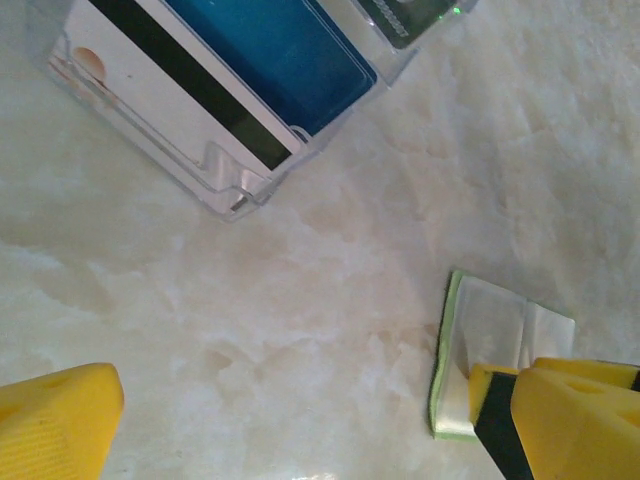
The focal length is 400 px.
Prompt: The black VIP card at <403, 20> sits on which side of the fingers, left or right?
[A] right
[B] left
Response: A

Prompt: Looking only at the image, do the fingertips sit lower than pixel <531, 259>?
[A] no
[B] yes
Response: B

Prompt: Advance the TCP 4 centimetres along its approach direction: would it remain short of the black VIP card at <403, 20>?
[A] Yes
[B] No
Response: A

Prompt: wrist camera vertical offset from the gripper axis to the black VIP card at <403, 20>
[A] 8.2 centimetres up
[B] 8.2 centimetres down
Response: A

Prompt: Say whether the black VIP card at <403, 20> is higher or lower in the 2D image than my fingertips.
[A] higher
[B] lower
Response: A

